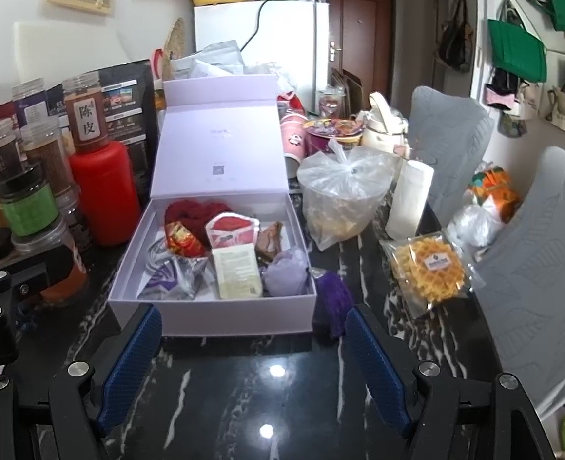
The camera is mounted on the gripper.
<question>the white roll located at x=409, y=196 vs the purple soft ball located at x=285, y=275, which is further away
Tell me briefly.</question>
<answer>The white roll.</answer>
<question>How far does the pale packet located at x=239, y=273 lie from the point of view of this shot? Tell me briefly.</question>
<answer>0.347 m from the camera.</answer>
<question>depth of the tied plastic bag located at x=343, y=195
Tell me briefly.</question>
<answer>Depth: 0.410 m.</answer>
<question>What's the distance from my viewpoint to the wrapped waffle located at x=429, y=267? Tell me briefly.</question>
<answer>About 0.341 m.</answer>
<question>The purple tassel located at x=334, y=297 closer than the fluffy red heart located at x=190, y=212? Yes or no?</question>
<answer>Yes.</answer>
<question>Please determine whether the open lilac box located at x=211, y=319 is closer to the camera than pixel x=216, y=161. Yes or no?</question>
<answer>Yes.</answer>
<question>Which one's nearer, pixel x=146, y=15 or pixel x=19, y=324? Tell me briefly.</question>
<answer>Going with pixel x=19, y=324.</answer>
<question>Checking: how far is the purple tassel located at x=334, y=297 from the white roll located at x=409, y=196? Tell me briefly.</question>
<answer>Roughly 0.214 m.</answer>
